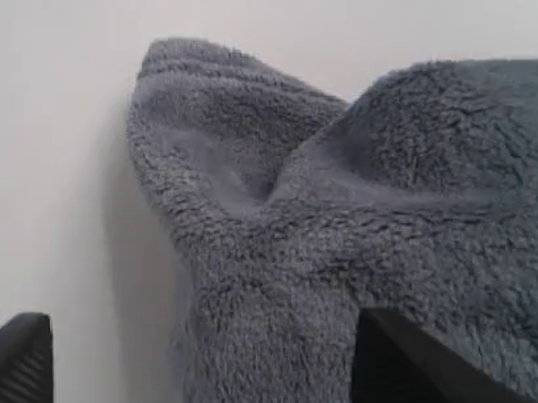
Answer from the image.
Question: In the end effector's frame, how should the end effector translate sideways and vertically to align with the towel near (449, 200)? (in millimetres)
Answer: Go 57 millimetres to the right and 21 millimetres up.

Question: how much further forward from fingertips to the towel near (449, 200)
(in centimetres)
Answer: Roughly 4 centimetres.

